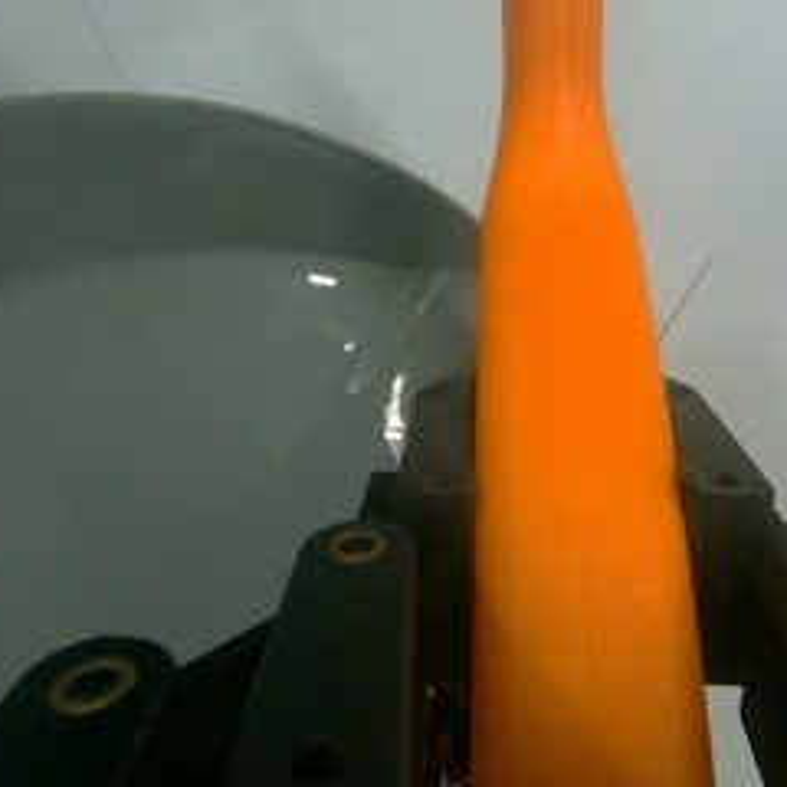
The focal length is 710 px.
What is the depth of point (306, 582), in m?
0.07
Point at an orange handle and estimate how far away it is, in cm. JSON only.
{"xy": [588, 650], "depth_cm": 7.2}
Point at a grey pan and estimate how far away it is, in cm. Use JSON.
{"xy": [132, 293], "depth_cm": 17.3}
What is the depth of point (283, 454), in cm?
15.3
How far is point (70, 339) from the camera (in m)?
0.17
